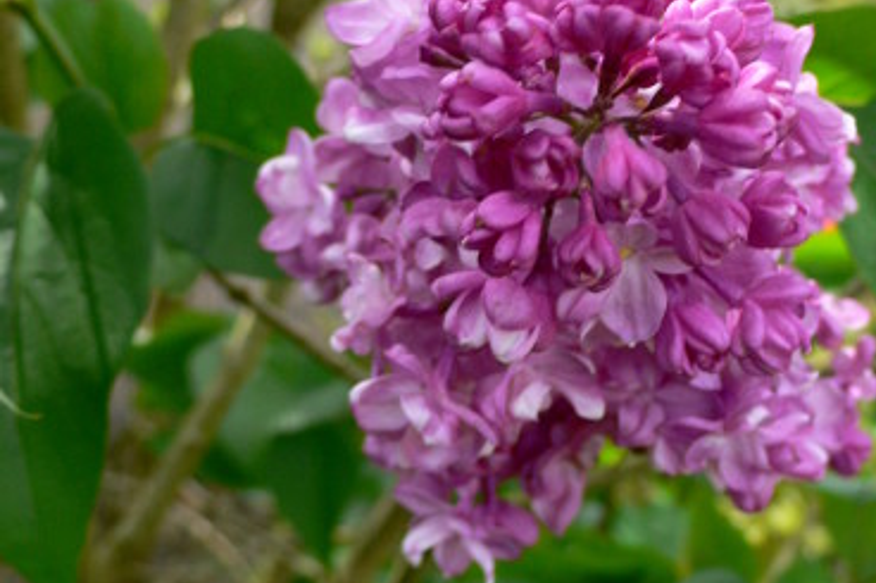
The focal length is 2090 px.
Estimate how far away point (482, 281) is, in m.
0.289
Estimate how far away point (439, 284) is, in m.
0.290
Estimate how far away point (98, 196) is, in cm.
34.9
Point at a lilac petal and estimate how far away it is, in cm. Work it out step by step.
Location: (636, 303)
Edges: (629, 343), (641, 258)
Size in pixels = sqrt((641 - 629)**2 + (343 - 258)**2) = 86 px
Real size ~ 1.2 cm
Distance from the camera = focal length * real size / size in pixels = 2090 * 1.2 / 86 = 29.2 cm
